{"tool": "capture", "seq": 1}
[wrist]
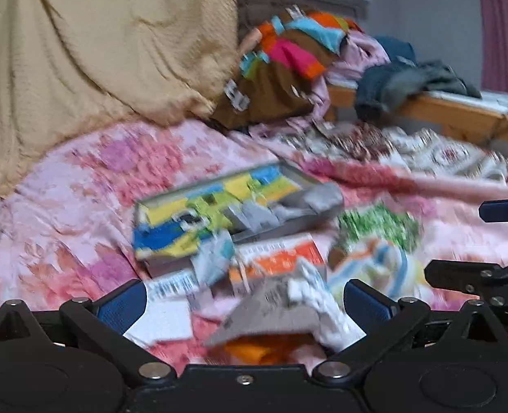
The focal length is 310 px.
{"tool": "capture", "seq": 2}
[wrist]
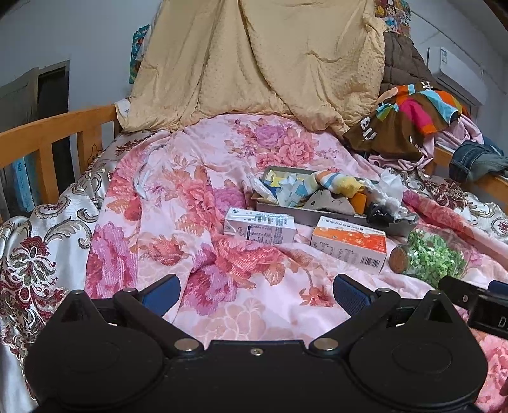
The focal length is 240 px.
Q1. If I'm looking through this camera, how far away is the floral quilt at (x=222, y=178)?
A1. In camera coordinates, the floral quilt at (x=222, y=178) has a depth of 57.1 cm.

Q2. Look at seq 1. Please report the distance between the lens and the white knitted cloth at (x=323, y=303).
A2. The picture puts the white knitted cloth at (x=323, y=303) at a depth of 27.0 cm.

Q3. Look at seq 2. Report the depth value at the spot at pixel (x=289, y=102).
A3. The distance from the camera to the spot at pixel (x=289, y=102) is 90.6 cm.

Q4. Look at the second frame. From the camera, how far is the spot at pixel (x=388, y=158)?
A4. In camera coordinates, the spot at pixel (x=388, y=158) has a depth of 74.1 cm.

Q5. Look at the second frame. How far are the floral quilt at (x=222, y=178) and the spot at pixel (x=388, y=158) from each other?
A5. A string stretched from the floral quilt at (x=222, y=178) to the spot at pixel (x=388, y=158) would measure 59.5 cm.

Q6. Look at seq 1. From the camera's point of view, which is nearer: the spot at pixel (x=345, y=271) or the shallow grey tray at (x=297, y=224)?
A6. Between the spot at pixel (x=345, y=271) and the shallow grey tray at (x=297, y=224), the one closer to the camera is the spot at pixel (x=345, y=271).

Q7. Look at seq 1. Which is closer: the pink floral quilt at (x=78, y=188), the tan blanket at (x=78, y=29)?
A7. Measured from the camera, the closer of the pink floral quilt at (x=78, y=188) and the tan blanket at (x=78, y=29) is the pink floral quilt.

